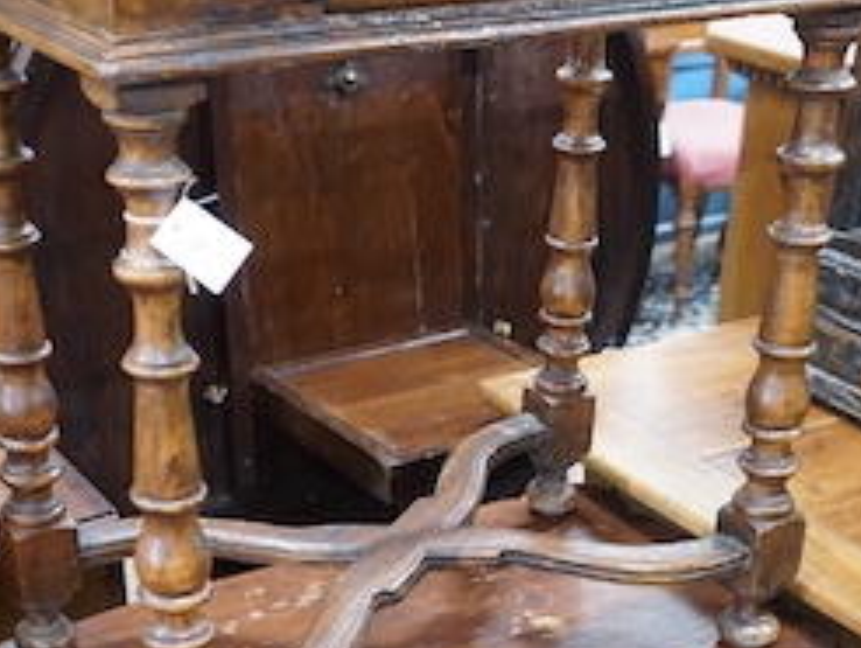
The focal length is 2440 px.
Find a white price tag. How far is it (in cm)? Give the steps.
Position in the image: (201, 246)
Endpoints: (166, 218), (236, 271)
Apparent size = √((236 − 166)² + (271 − 218)²) = 88 px
Real size ≈ 6.6 cm
Depth = focal length × real size ÷ apparent size = 2440 × 6.6 ÷ 88 = 183.0 cm
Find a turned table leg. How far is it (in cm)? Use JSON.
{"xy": [169, 474], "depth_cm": 193.2}
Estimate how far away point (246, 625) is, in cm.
241.6
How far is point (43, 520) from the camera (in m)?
2.285
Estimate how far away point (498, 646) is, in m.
2.415
